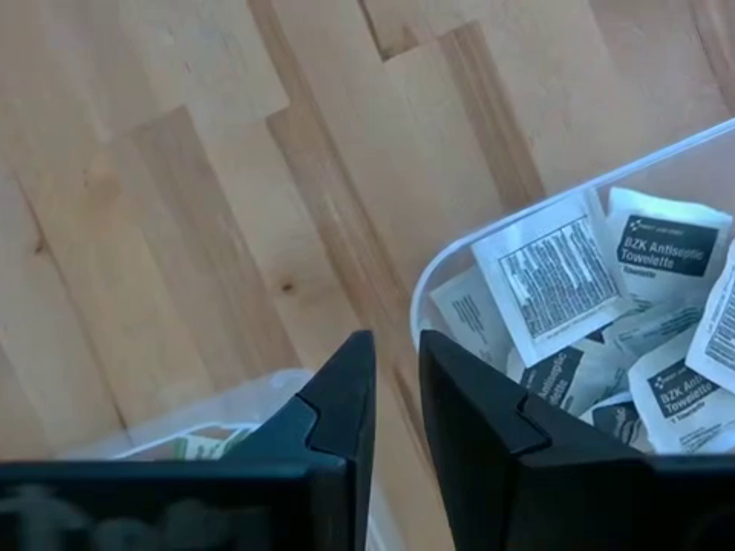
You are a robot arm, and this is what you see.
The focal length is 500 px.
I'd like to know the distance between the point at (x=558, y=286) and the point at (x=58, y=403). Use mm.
roughly 238 mm
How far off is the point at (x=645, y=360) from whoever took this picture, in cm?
19.5 cm.
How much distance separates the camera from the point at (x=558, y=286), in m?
Estimated at 0.199 m.
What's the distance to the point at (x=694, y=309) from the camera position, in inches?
8.0 in, roughly.
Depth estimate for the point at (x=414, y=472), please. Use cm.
It's about 23.7 cm away.
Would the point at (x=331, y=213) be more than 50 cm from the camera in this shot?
No.
